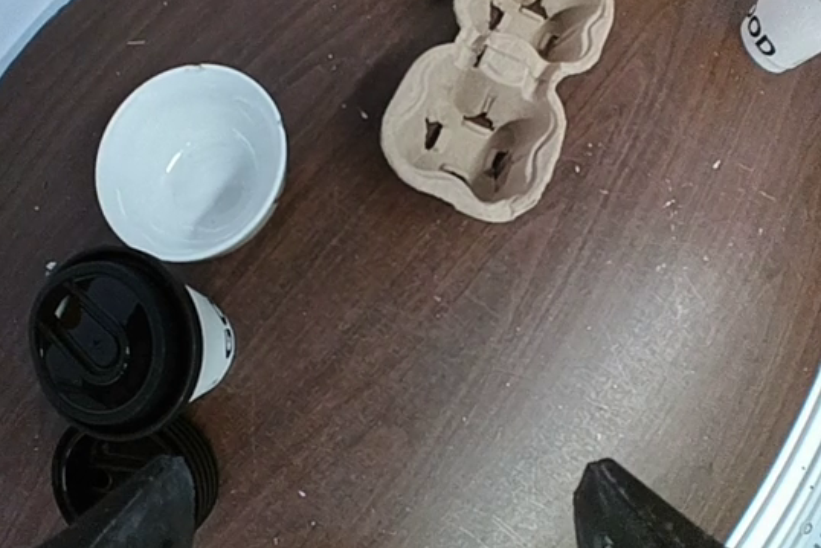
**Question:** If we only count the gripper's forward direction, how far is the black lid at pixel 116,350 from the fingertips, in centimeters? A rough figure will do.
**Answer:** 9 centimeters

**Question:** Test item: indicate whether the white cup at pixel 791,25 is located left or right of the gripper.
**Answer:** right

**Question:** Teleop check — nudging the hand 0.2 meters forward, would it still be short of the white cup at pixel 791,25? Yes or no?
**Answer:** yes

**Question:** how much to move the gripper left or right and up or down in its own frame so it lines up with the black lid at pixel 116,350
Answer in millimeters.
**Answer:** 113 millimeters left; 40 millimeters down

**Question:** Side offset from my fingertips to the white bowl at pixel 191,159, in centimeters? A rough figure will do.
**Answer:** 13 centimeters left

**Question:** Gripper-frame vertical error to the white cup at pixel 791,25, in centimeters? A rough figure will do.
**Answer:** 11 centimeters up

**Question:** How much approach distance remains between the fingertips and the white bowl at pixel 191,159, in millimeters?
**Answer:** 243 millimeters

